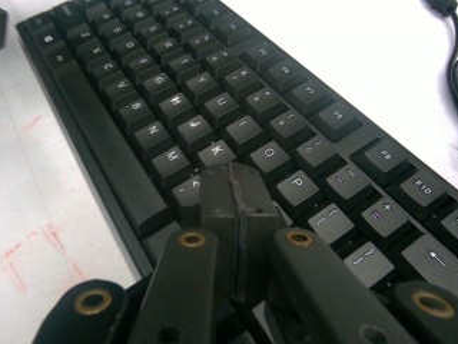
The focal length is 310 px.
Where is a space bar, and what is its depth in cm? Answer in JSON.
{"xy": [140, 199], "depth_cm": 13.6}
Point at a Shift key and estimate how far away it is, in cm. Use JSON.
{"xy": [430, 263], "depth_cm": 11.1}
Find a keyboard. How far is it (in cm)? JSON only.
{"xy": [181, 96], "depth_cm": 16.3}
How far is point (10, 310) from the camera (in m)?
0.133
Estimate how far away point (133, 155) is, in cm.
14.9
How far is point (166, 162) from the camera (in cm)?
14.3
